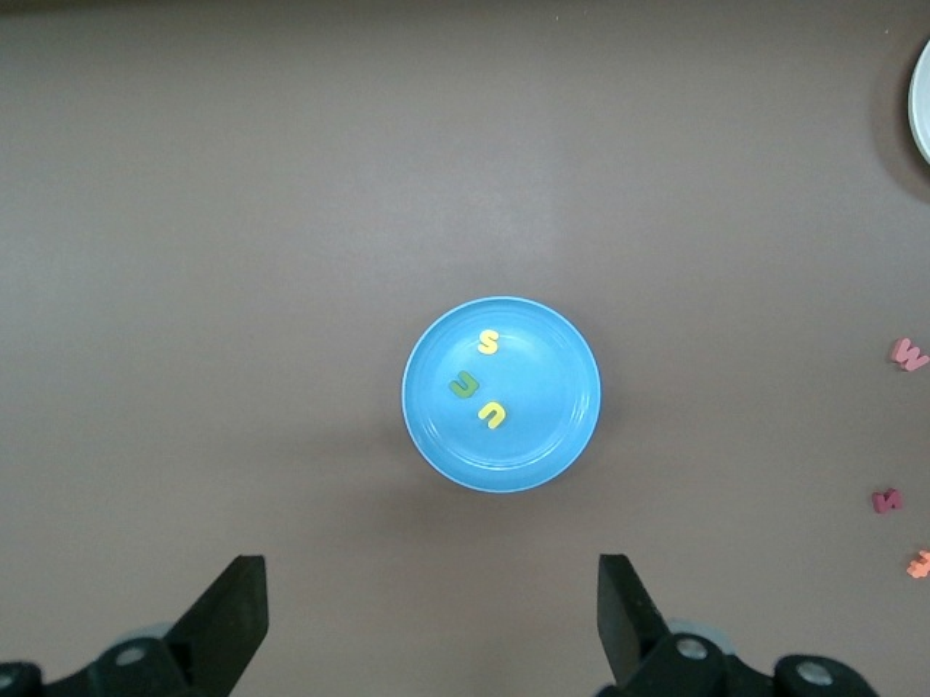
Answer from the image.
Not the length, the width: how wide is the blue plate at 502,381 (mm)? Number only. 196
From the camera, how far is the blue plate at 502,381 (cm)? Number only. 57.7
